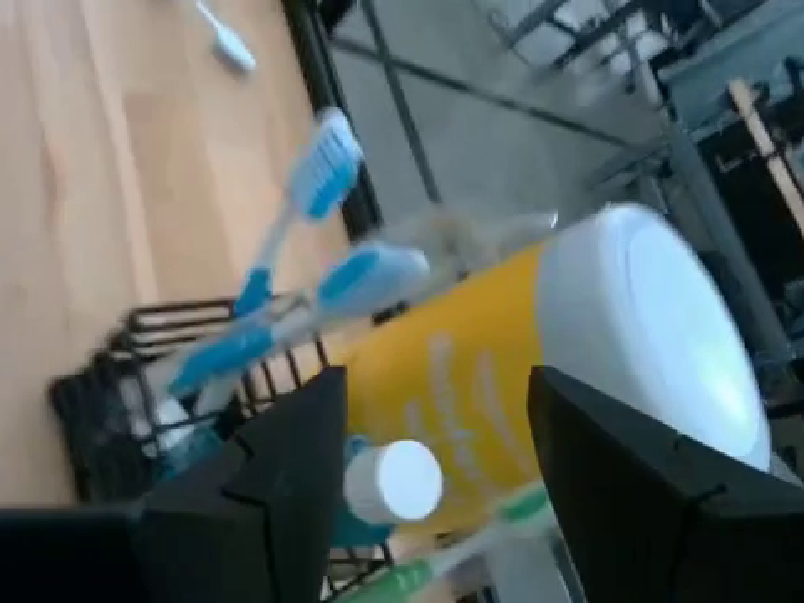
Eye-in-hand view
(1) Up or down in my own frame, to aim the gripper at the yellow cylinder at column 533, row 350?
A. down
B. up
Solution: A
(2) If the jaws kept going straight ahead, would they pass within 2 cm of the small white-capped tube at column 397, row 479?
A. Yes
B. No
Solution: B
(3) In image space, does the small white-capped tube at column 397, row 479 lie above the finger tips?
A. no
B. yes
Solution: A
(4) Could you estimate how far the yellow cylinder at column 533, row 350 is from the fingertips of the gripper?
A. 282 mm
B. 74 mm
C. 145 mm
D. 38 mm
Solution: B
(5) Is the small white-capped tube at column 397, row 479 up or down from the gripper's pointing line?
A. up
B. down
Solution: B
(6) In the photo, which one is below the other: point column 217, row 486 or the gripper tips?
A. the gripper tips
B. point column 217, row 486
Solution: B
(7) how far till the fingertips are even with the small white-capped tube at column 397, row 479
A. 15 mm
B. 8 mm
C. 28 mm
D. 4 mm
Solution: C
